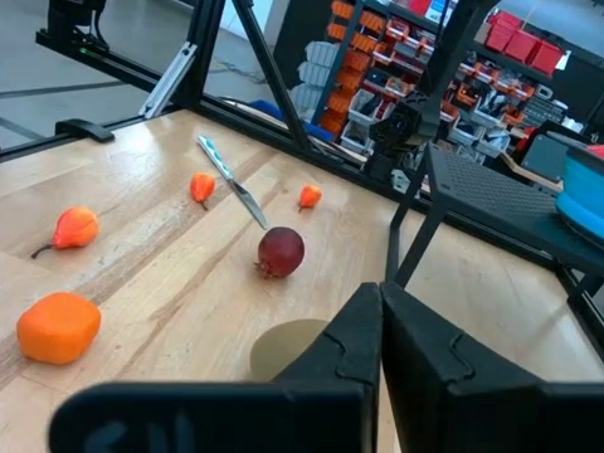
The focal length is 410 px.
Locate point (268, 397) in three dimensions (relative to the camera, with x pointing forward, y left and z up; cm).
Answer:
(3.5, 0.3, -1.4)

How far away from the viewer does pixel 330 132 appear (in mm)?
2564

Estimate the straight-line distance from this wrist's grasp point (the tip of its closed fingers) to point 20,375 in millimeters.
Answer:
239

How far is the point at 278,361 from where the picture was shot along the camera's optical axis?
27.5 cm

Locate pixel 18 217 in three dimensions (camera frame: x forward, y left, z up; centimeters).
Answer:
(36.1, 23.8, 0.8)

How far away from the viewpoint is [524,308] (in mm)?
532

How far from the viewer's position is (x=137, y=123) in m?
0.612

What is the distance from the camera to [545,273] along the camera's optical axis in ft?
2.196

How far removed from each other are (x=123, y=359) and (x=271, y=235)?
0.168 metres

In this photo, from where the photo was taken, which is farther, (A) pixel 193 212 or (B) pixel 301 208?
(B) pixel 301 208

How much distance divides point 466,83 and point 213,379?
2.130 meters

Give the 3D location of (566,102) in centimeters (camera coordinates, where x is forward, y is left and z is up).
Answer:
(354.8, -245.2, 115.0)

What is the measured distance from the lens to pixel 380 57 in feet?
7.315

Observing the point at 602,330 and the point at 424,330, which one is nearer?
the point at 424,330

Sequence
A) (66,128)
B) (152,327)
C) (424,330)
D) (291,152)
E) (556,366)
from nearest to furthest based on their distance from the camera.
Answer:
(424,330)
(152,327)
(556,366)
(66,128)
(291,152)

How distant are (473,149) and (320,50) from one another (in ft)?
3.720

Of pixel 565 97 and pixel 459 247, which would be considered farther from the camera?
pixel 565 97

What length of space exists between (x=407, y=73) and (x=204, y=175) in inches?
79.70

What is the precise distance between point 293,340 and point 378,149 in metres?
0.488

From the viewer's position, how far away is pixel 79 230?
13.59 inches

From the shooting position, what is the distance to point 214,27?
678mm

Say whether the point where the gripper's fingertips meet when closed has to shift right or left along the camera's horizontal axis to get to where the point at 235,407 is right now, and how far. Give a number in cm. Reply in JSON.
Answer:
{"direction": "left", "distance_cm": 2.5}

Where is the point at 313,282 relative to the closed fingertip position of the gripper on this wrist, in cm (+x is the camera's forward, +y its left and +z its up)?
(31.6, 0.7, -3.9)

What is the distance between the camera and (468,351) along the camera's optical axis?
64 mm

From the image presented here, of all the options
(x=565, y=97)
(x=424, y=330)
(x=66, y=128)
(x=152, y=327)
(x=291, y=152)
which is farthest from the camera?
(x=565, y=97)

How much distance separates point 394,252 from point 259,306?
231 millimetres

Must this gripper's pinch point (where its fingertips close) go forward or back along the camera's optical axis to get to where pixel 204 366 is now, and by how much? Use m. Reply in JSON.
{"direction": "forward", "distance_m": 0.185}
